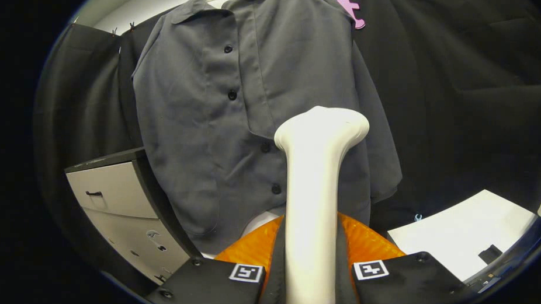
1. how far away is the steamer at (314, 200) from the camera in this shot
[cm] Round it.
12
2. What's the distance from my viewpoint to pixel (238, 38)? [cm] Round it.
28
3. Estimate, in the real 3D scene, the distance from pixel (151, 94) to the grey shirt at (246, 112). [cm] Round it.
20
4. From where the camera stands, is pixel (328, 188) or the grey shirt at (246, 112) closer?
pixel (328, 188)
